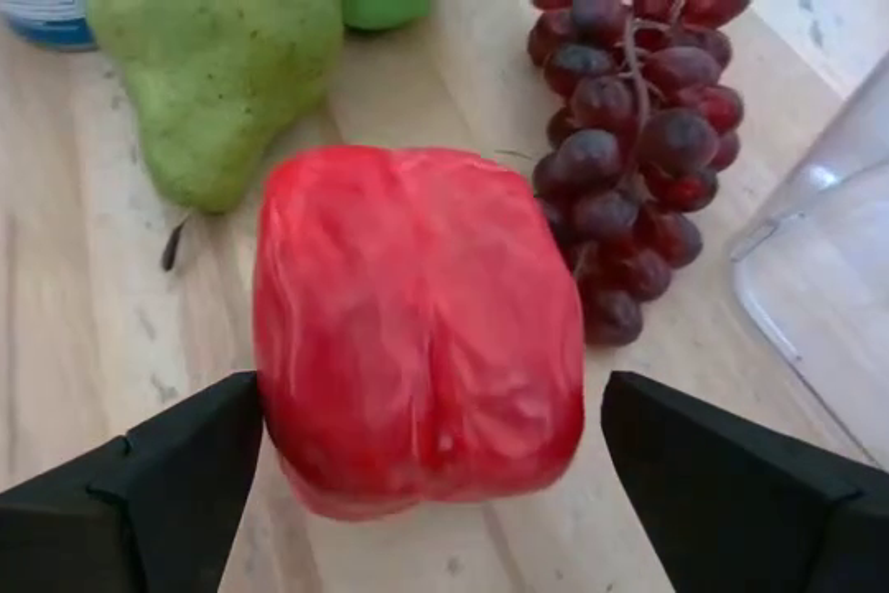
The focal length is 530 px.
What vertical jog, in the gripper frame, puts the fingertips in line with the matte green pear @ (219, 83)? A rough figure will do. up 6 cm
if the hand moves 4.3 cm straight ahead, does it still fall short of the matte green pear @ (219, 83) yes
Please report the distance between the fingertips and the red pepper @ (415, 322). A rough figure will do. 2 cm
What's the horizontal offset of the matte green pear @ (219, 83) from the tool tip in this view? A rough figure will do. left 6 cm
